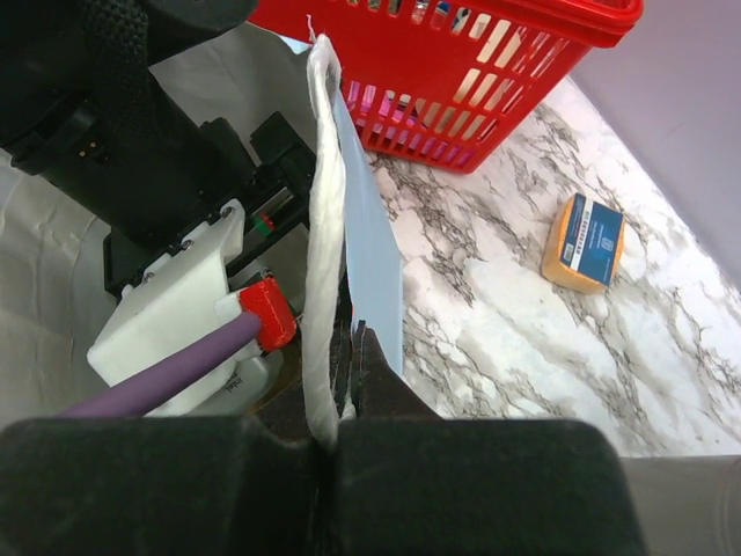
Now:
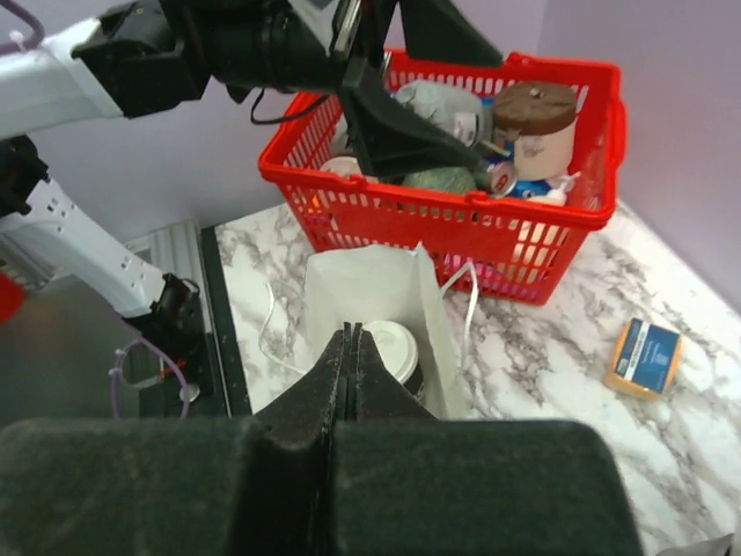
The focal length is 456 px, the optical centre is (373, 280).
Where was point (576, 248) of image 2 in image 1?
[552, 83]
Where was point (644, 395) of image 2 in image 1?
[586, 287]
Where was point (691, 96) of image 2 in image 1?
out of view
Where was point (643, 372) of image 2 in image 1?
[589, 260]
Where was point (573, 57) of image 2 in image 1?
out of view
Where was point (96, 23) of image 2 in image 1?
out of view
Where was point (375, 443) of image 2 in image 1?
on the gripper
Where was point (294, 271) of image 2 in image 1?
hidden
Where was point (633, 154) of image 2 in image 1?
out of view
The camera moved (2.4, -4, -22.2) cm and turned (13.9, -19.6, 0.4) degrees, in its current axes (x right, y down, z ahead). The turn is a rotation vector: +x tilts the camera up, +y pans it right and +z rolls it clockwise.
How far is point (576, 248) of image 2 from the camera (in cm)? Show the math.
Match in image 1: (552, 83)
Lens distortion: small
Corrected for the turn = (552, 83) rotated by (-13.9, 19.6, -0.4) degrees = (743, 175)
Parallax in x = 743 - 576 = 167 px
Pixels from centre = 743 - 373 = 370 px
Depth = (focal length * move right - pixels from centre * move ahead) / parallax = (456 * 2.4 - 370 * (-22.2)) / 167 = (1094.4 - (-8214)) / 167 = 9308.4 / 167 = 55.7 cm
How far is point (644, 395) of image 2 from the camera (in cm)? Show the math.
Match in image 1: (586, 287)
Lens distortion: small
Corrected for the turn = (586, 287) rotated by (-13.9, 19.6, -0.4) degrees = (840, 417)
Parallax in x = 840 - 644 = 196 px
Pixels from centre = 840 - 373 = 467 px
Depth = (focal length * move right - pixels from centre * move ahead) / parallax = (456 * 2.4 - 467 * (-22.2)) / 196 = (1094.4 - (-10367.4)) / 196 = 11461.8 / 196 = 58.5 cm
